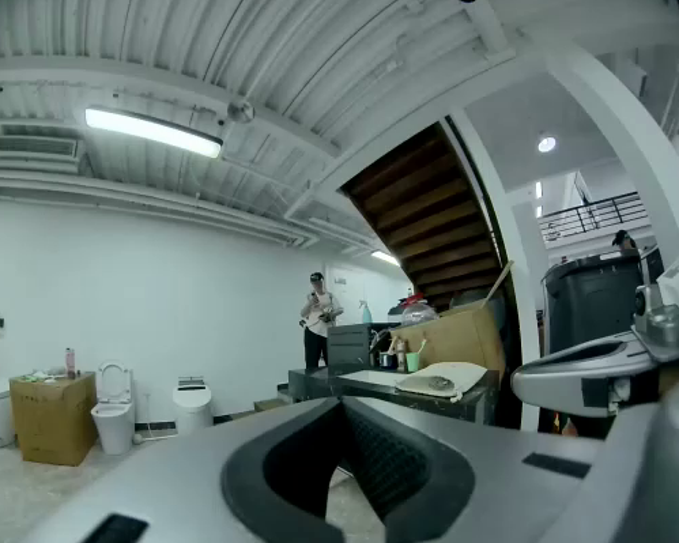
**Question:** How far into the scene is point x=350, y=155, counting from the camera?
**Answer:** 182 cm

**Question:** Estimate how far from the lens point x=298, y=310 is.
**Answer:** 312 cm

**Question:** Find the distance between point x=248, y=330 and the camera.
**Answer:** 249 cm

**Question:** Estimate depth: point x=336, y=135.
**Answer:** 190 cm

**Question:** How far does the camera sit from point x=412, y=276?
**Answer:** 307 cm

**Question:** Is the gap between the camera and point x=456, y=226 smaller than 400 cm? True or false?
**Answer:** true

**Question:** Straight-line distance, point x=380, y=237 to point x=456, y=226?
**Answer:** 97 cm

